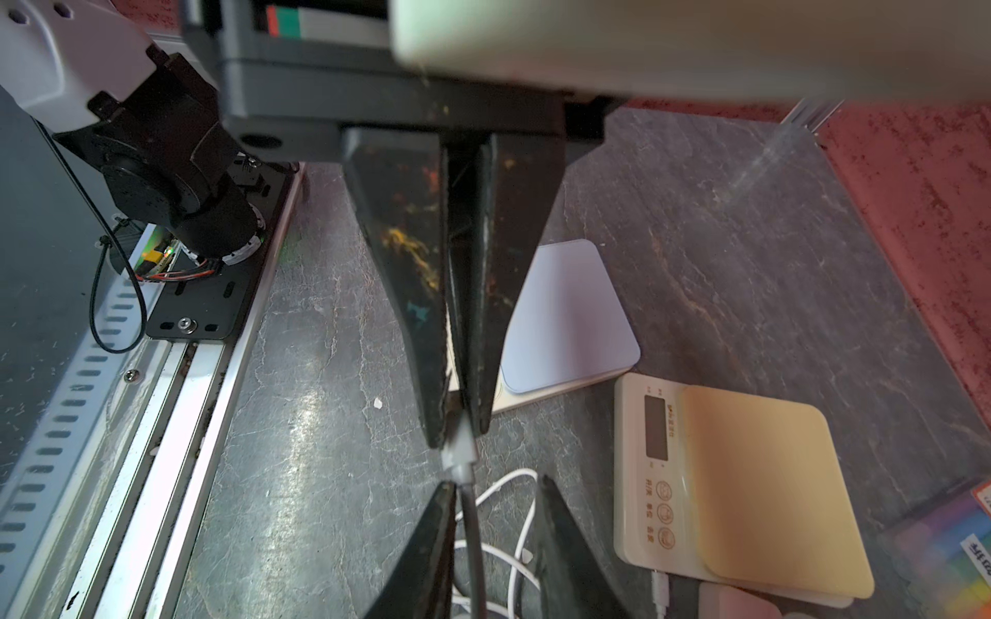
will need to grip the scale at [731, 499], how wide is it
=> The width across the scale at [731, 499] works out to 7.0 inches.
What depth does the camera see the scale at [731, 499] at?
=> The z-distance from the camera to the scale at [731, 499] is 10.2 inches.
